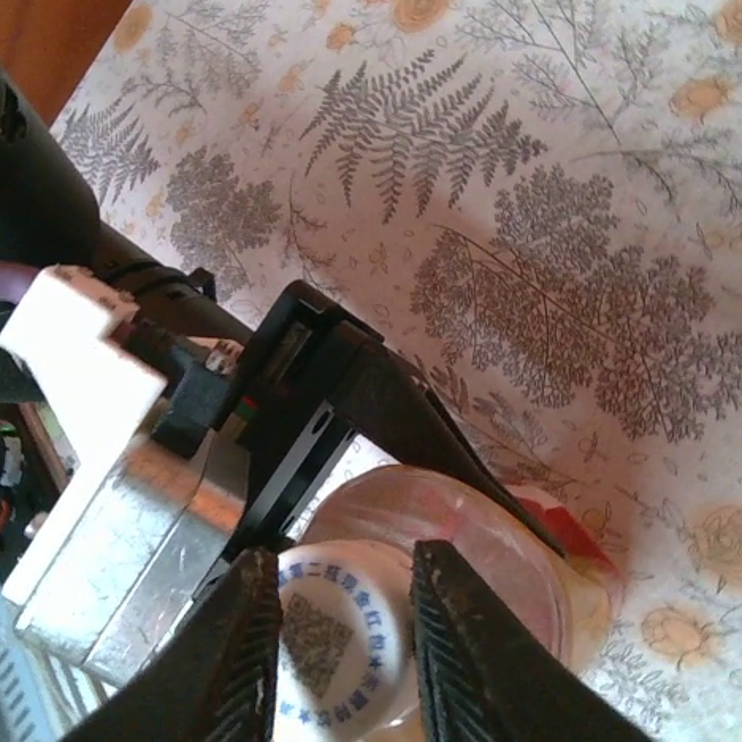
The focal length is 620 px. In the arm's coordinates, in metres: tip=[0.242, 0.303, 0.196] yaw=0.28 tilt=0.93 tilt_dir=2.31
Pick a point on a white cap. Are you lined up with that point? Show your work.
White cap: at (333, 644)
Spot straight below the gripper: (345, 574)
Offset right in the image ≈ -0.002 m
Offset up in the image ≈ -0.011 m
Image right, in the arm's axes = (cos(yaw), sin(yaw)) = (cos(0.28), sin(0.28)) = (0.961, 0.276)
Image up, in the arm's axes = (-sin(yaw), cos(yaw)) = (-0.276, 0.961)
Move = offset right × image right + offset up × image up = -0.002 × (0.961, 0.276) + (-0.011) × (-0.276, 0.961) = (0.001, -0.011) m
Target = tip + move = (0.242, 0.303) + (0.001, -0.011) = (0.243, 0.292) m
Length of the move = √(0.001² + (-0.011)²) = 0.011 m
Lined up (within 0.02 m)? 0.011 < 0.02, so yes
